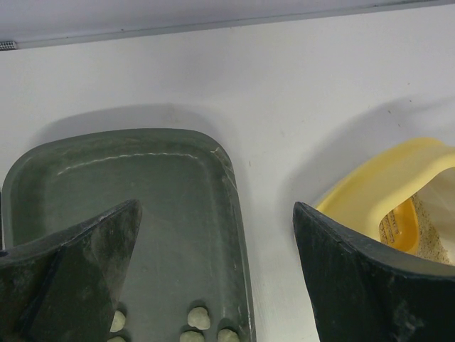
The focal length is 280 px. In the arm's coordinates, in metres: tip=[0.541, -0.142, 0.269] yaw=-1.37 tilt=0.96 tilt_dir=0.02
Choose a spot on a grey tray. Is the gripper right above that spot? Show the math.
Grey tray: pixel (188, 263)
Spot straight below the gripper: (187, 198)
Gap right in the image ≈ 0.003 m
Gap up in the image ≈ -0.091 m
Image right, in the arm's axes = (cos(yaw), sin(yaw)) = (cos(-1.37), sin(-1.37)) = (0.199, -0.980)
Image up, in the arm's axes = (-sin(yaw), cos(yaw)) = (0.980, 0.199)
Move = gap right × image right + gap up × image up = 0.003 × (0.199, -0.980) + (-0.091) × (0.980, 0.199) = (-0.089, -0.021) m
Target = tip + move = (0.541, -0.142) + (-0.089, -0.021) = (0.452, -0.163) m
Distance to move = √((-0.089)² + (-0.021)²) = 0.091 m
Lined up (within 0.02 m)? 0.091 ≥ 0.02, so no
